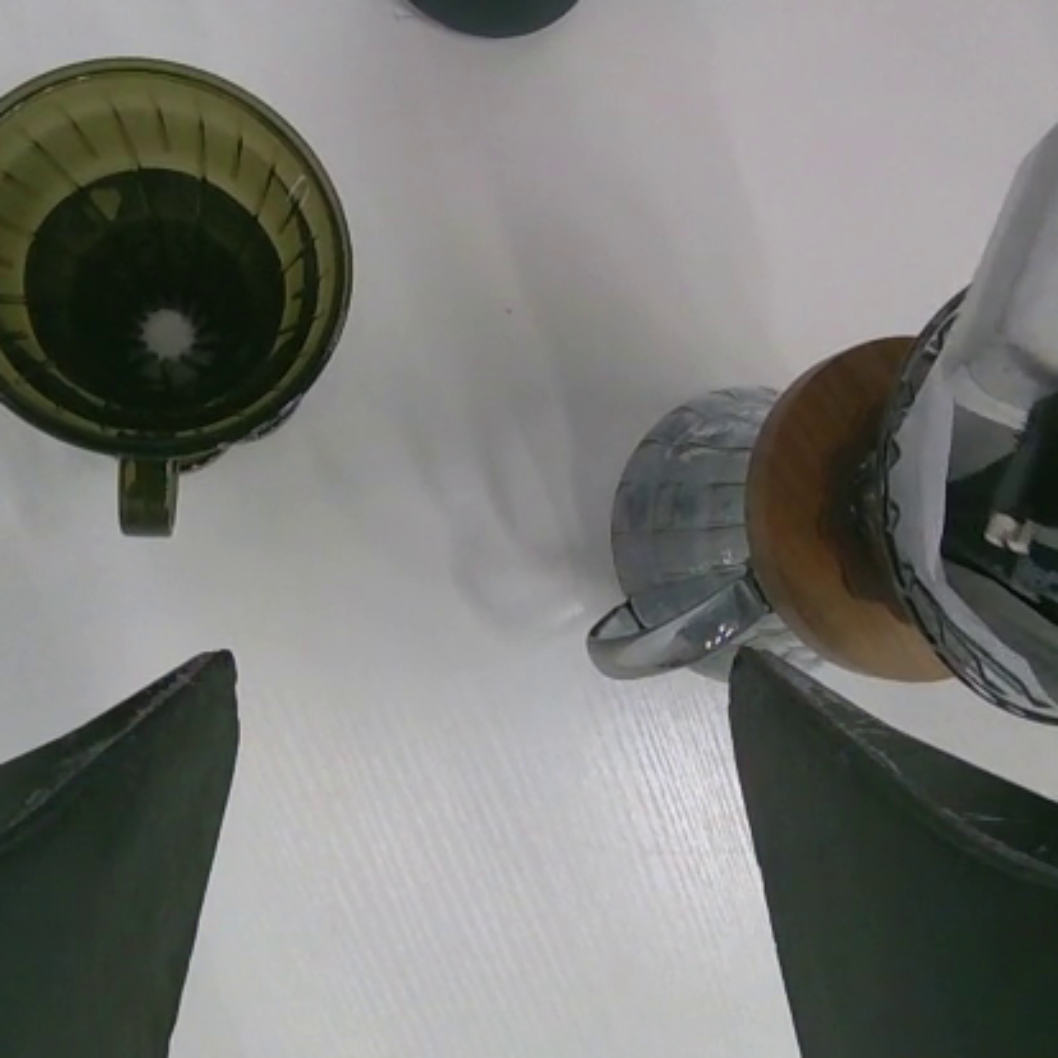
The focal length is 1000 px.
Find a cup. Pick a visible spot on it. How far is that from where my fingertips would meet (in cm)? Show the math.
Where the fingertips would meet: pixel (481, 671), depth: about 14.9 cm
Cup: pixel (141, 236), depth: about 30.7 cm
Forward = object depth - fingertip depth = 30.7 - 14.9 = 15.8 cm
Right of the fingertips: about -10.7 cm
Down from the fingertips: about -11.5 cm
Straight-line distance = sqrt(forward^2 + right^2 + down^2) = sqrt(15.8^2 + (-10.7)^2 + (-11.5)^2) = 22.3 cm
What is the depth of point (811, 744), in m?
0.112
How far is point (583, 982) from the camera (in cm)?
36.3
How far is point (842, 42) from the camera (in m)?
0.404
